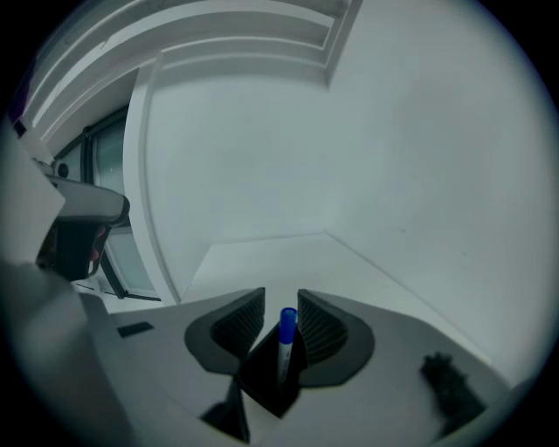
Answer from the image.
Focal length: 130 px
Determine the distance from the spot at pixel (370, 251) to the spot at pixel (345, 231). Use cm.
15.9 cm.
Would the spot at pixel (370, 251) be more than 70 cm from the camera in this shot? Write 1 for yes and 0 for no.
0
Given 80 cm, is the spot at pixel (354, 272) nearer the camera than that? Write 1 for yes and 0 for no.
1
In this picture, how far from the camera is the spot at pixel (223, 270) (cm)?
40.8 cm.
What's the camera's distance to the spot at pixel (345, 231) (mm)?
566 mm.
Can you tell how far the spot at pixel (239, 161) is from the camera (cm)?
53.6 cm.
